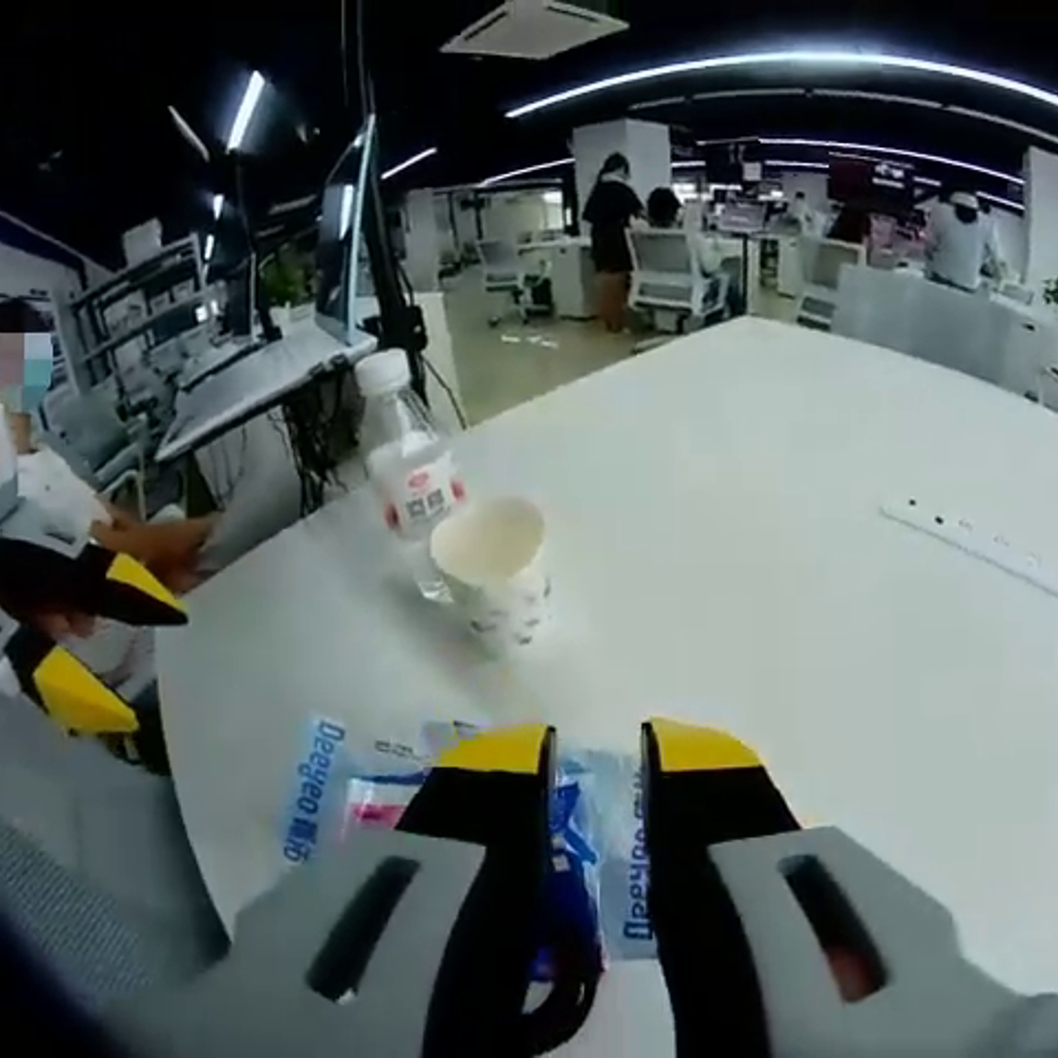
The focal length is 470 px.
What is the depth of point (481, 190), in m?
4.301
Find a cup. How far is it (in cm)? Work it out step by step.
Location: (488, 545)
Opposite edges: (483, 498), (498, 652)
Apparent span = sqrt((498 - 483)**2 + (652 - 498)**2) = 155 px
Real span ~ 9.3 cm
Distance from the camera = focal length * real span / apparent span = 470 * 9.3 / 155 = 28.2 cm
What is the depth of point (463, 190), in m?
4.253
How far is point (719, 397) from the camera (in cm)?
57.2
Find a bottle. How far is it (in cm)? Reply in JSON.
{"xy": [404, 450], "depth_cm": 25.5}
